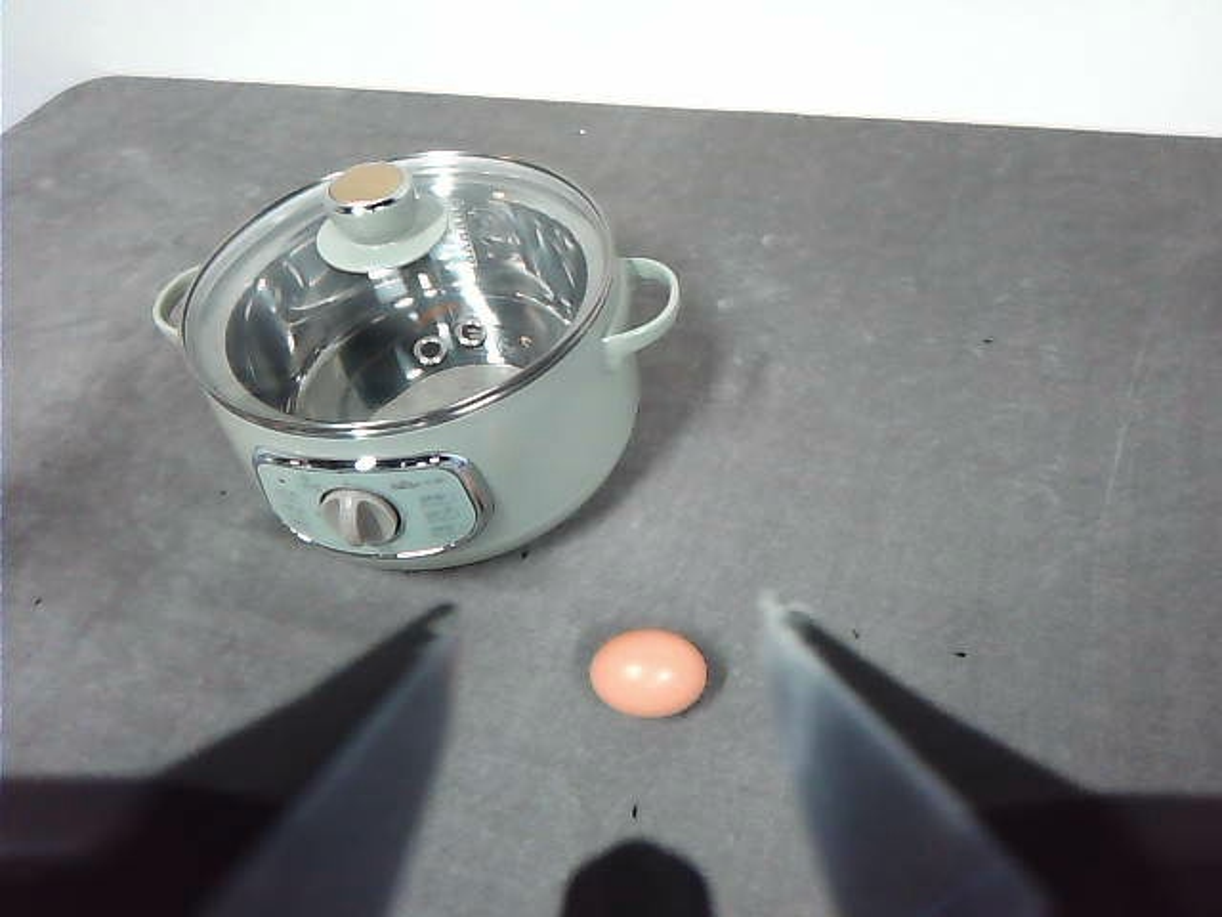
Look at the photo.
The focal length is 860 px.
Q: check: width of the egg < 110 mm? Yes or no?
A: Yes
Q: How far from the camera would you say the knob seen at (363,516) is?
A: It's 427 mm away.
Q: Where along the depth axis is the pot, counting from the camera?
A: Somewhere near 549 mm.
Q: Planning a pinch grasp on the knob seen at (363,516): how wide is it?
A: That'd be about 39 mm.
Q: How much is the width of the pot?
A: Around 225 mm across.
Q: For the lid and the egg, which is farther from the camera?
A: The lid is more distant.
